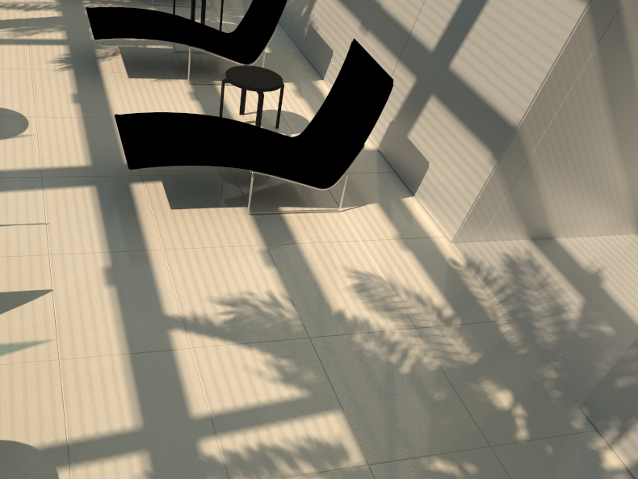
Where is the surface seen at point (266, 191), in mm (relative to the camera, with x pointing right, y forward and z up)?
(-464, 6415, 417)

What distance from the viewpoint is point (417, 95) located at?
7022 millimetres

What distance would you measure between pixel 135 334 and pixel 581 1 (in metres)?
3.85

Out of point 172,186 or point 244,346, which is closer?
point 244,346

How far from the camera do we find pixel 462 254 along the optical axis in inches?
239

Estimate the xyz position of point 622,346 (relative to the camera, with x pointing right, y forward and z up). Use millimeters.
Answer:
(2285, 5335, -802)

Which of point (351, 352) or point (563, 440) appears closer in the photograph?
point (563, 440)

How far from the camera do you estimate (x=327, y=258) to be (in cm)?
567

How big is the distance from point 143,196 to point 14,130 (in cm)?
155

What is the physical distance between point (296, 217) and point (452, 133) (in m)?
1.55

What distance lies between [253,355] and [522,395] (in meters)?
1.82

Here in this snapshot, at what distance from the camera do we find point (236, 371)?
14.4ft

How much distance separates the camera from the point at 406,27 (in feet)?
24.2

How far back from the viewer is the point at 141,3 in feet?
33.1

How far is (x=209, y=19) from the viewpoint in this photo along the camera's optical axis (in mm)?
9990

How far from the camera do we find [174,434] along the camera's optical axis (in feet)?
12.7

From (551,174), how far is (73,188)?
395cm

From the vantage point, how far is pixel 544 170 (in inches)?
238

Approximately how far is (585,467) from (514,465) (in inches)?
18.4

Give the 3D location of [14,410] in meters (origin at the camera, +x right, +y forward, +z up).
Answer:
(-1.73, 3.83, -0.95)

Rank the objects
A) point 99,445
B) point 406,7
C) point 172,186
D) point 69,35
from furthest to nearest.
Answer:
point 69,35, point 406,7, point 172,186, point 99,445

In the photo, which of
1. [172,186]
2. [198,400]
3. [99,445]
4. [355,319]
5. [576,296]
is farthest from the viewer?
[172,186]

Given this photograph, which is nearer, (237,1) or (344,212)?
(344,212)
